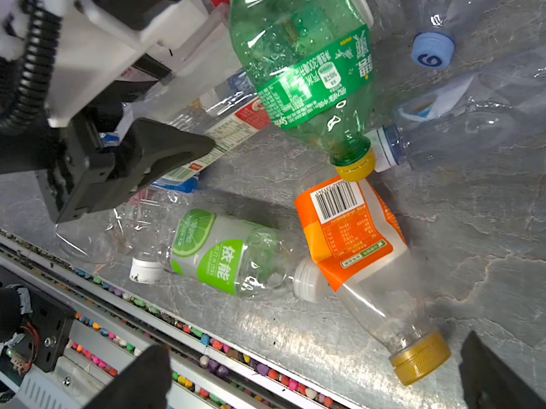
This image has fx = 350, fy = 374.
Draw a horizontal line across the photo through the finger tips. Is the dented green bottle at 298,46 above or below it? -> In the photo, the dented green bottle at 298,46 is above the finger tips.
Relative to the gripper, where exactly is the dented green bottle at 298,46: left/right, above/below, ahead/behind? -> You'd move 0.3 in to the left, 2.3 in up and 5.3 in forward.
